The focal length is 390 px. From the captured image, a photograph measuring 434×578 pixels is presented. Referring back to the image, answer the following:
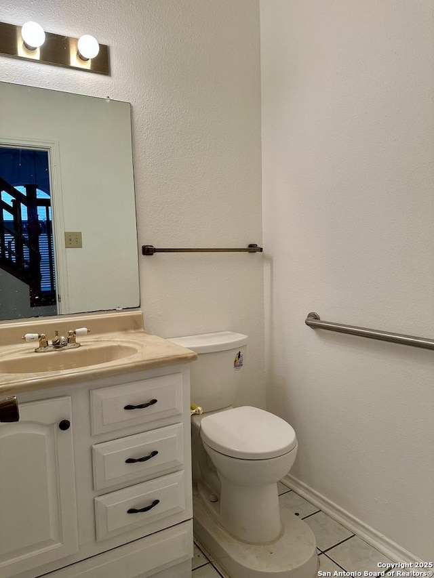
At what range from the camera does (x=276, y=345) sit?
2.00 meters

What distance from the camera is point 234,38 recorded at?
190 centimetres

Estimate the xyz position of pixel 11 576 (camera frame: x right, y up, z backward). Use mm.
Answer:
(-561, -788, -1056)

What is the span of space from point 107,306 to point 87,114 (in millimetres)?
783

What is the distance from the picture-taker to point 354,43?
4.81ft

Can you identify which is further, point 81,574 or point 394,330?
point 394,330

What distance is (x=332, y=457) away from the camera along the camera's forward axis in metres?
1.66

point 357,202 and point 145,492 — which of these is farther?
point 357,202

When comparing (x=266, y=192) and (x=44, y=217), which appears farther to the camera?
(x=266, y=192)

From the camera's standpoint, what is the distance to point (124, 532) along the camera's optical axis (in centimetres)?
120

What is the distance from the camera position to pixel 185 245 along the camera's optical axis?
5.94ft

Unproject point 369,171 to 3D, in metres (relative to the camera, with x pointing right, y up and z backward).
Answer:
(0.57, 0.44, -1.44)

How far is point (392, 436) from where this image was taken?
1400 mm

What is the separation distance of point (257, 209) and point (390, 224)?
2.61 feet

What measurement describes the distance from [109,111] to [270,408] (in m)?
1.62

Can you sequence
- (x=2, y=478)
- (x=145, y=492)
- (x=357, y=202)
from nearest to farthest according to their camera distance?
1. (x=2, y=478)
2. (x=145, y=492)
3. (x=357, y=202)

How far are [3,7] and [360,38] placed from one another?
4.30ft

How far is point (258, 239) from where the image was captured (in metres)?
2.04

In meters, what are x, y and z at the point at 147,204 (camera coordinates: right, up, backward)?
(-0.31, 0.37, -1.71)

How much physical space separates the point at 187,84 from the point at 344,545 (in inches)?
80.8

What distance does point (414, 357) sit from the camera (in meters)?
1.32

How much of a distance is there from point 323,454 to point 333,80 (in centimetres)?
159

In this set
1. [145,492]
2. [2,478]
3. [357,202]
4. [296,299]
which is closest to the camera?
[2,478]
